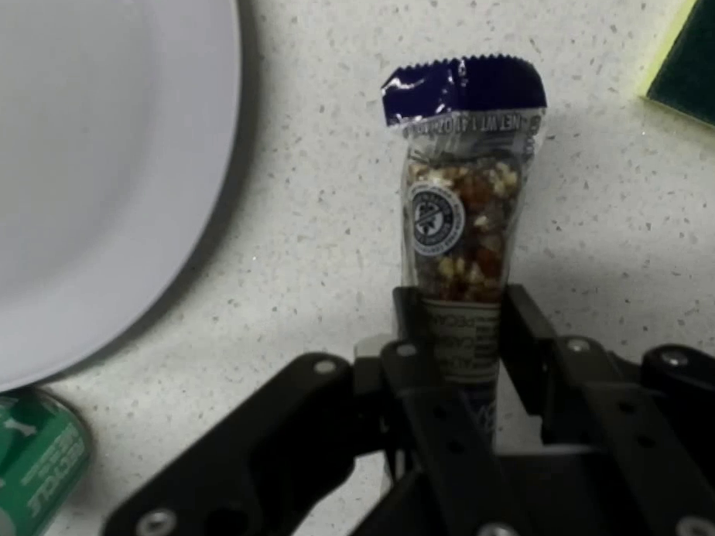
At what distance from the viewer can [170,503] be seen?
8.4 cm

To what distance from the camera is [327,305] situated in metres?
0.235

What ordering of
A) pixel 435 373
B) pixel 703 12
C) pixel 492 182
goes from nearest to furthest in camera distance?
pixel 435 373 → pixel 492 182 → pixel 703 12

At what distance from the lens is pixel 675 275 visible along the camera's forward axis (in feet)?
0.771

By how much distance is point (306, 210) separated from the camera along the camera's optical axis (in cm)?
22.5

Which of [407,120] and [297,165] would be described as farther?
[297,165]

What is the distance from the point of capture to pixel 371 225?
8.95 inches

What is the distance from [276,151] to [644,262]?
0.156 m

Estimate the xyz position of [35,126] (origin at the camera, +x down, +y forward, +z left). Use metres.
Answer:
(-0.053, 0.211, 0.120)

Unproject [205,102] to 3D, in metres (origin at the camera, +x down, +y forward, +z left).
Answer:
(-0.060, 0.206, 0.055)

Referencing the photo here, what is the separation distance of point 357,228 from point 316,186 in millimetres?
23

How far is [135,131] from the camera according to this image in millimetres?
211

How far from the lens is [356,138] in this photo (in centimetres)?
21.8

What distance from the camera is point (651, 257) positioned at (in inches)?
9.17

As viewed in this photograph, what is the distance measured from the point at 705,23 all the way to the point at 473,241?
133 millimetres

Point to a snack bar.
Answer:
[461,216]

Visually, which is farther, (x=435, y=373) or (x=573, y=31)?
(x=573, y=31)

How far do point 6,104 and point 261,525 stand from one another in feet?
0.640
